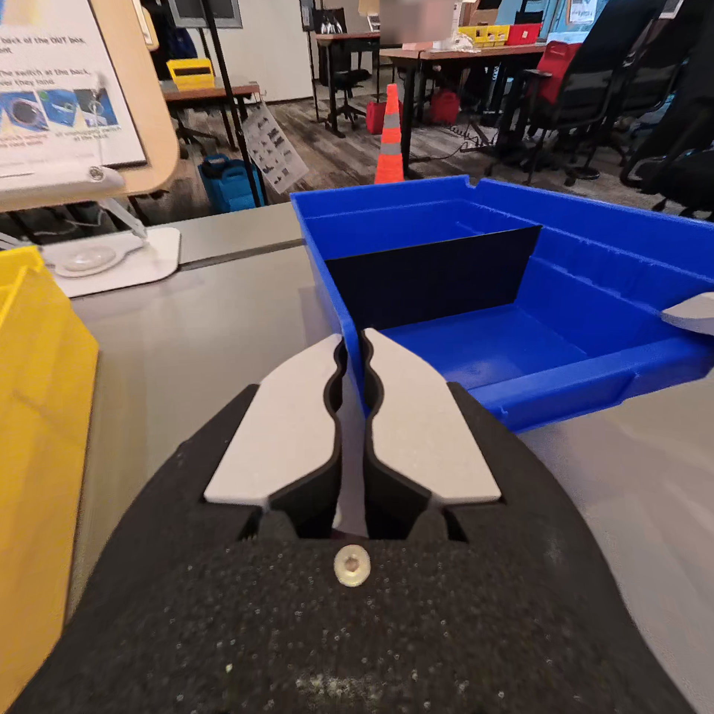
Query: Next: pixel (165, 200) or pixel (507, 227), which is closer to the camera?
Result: pixel (507, 227)
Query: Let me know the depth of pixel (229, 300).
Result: 0.36 metres
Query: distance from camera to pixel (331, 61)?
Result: 3.32 metres
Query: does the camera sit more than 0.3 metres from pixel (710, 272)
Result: no
